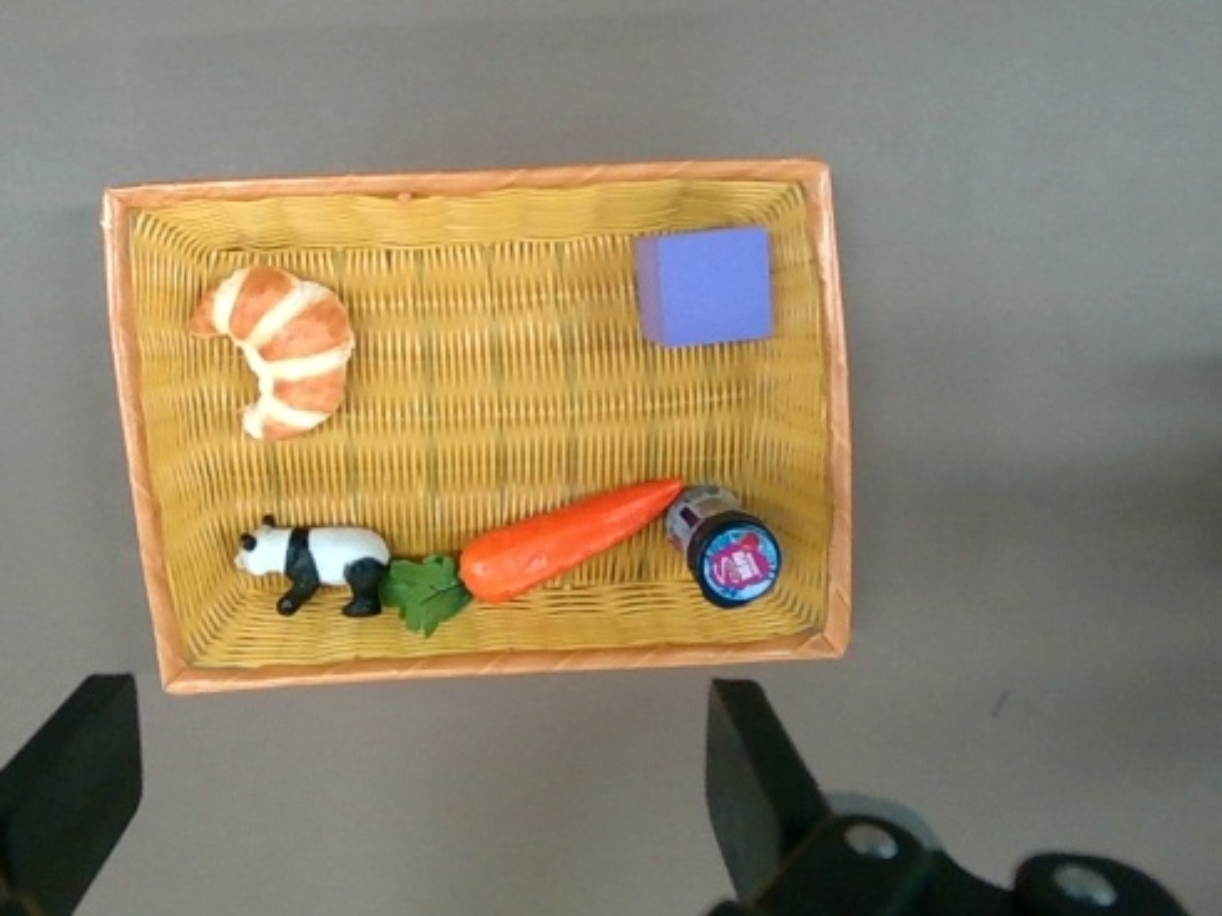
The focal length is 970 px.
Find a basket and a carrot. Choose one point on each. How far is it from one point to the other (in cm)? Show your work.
Basket: pixel (511, 392), depth: about 59.1 cm
Carrot: pixel (506, 561), depth: about 56.5 cm
Difference across the image: about 9.9 cm
Depth difference = 59.1 - 56.5 = 2.6 cm
Straight-line distance = sqrt(difference across the image^2 + depth difference^2) = sqrt(9.9^2 + 2.6^2) = 10.2 cm
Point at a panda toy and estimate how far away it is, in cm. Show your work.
Position in the image: (317, 558)
Edge pixels: (237, 559), (382, 579)
Size in the image = sqrt((382 - 237)^2 + (579 - 559)^2) = 146 px
Actual size: about 8.7 cm
Depth = focal length * actual size / size in the image = 970 * 8.7 / 146 = 57.8 cm
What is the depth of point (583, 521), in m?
0.575
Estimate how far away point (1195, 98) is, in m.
0.593
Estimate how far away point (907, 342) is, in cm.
60.3
